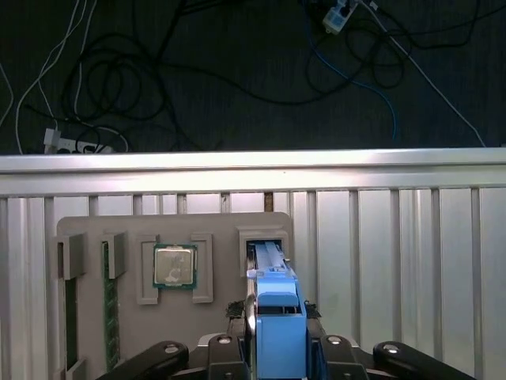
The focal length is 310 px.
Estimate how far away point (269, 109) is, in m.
1.11
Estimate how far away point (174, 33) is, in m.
1.09
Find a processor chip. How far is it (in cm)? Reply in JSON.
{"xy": [175, 260], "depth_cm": 26.3}
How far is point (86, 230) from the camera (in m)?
0.27
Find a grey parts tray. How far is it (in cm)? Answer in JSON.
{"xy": [150, 314], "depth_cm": 27.4}
